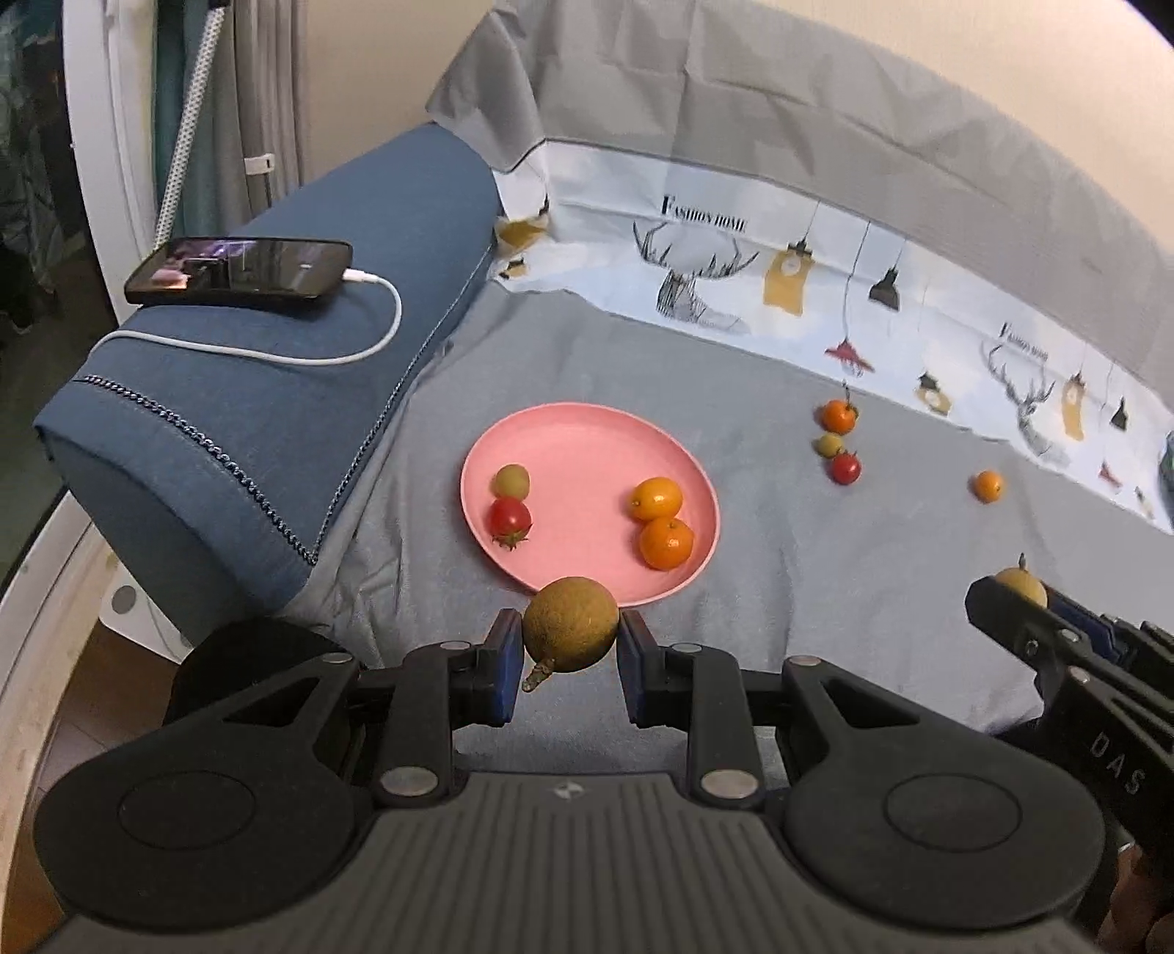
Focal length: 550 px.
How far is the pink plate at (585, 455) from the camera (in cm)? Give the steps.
Real size ≈ 20.0 cm
Opposite edges: (461, 478), (719, 525)
Size in the image = sqrt((719 - 461)^2 + (525 - 478)^2) = 262 px
Depth = focal length * real size / size in the image = 550 * 20.0 / 262 = 42.0 cm
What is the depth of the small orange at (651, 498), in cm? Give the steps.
Real size ≈ 4.1 cm
Opposite edges: (628, 502), (681, 494)
Size in the image = sqrt((681 - 628)^2 + (502 - 494)^2) = 54 px
Depth = focal length * real size / size in the image = 550 * 4.1 / 54 = 41.8 cm
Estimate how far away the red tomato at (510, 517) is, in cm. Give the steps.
Real size ≈ 3.3 cm
Opposite edges: (498, 542), (519, 500)
Size in the image = sqrt((519 - 498)^2 + (542 - 500)^2) = 47 px
Depth = focal length * real size / size in the image = 550 * 3.3 / 47 = 38.6 cm
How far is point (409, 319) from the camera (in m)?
0.429
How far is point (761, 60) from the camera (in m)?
0.523
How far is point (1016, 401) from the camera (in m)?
0.672
